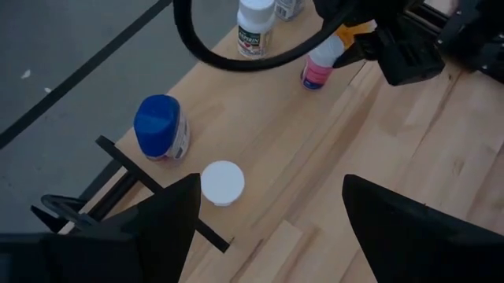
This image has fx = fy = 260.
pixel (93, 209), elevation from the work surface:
2 cm
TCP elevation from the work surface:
36 cm
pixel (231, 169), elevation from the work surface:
21 cm
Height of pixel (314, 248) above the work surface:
0 cm
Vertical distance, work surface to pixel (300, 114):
15 cm
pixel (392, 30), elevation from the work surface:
29 cm
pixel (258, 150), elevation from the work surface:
15 cm
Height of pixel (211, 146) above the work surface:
15 cm
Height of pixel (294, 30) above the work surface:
15 cm
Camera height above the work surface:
47 cm
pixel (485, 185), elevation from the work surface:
0 cm
